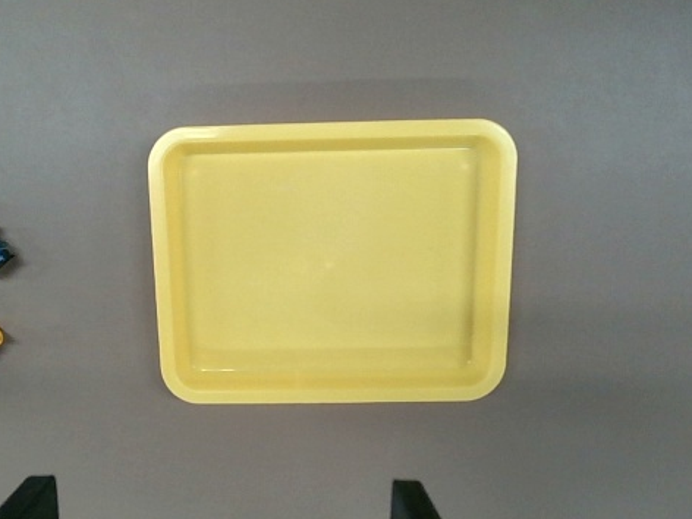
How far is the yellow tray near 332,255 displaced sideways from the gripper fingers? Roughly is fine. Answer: 0.08 m right
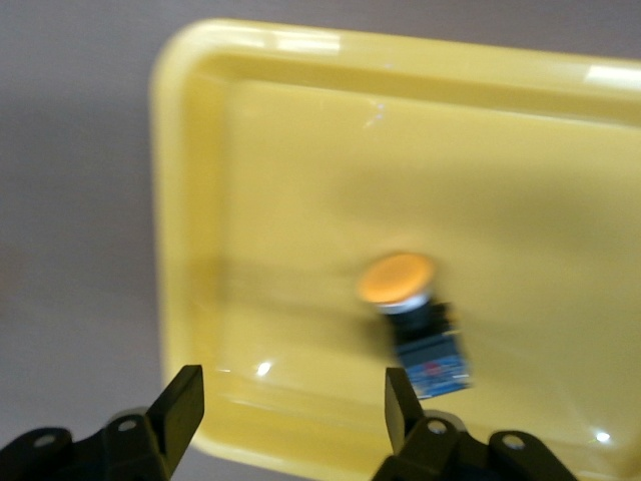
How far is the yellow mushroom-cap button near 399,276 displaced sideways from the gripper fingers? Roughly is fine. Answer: 0.05 m right
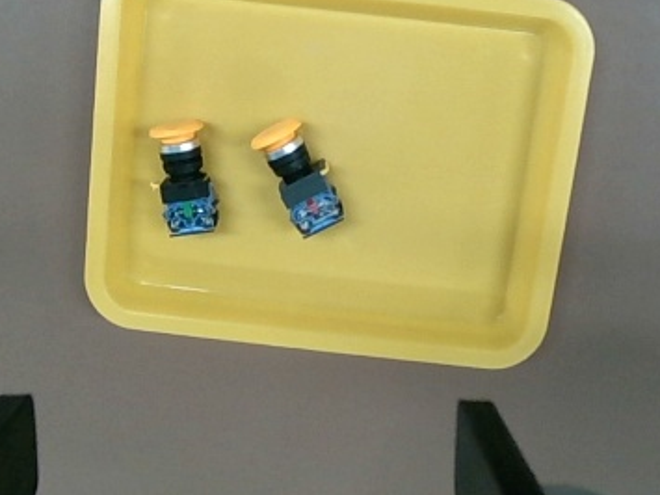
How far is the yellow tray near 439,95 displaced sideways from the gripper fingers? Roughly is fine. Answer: 0.11 m right
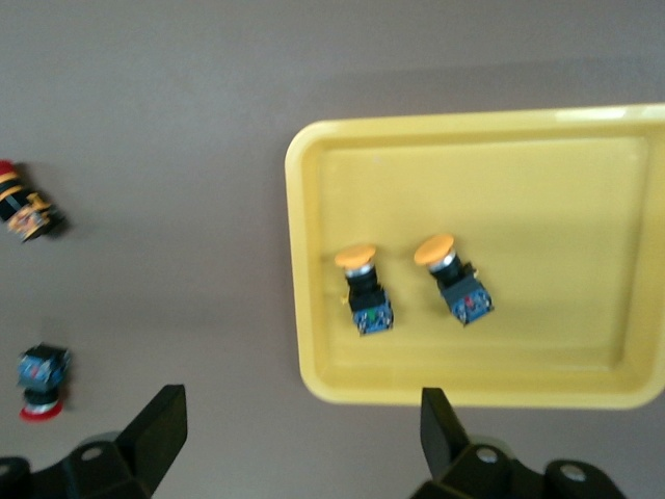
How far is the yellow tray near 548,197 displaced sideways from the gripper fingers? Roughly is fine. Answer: 0.20 m right
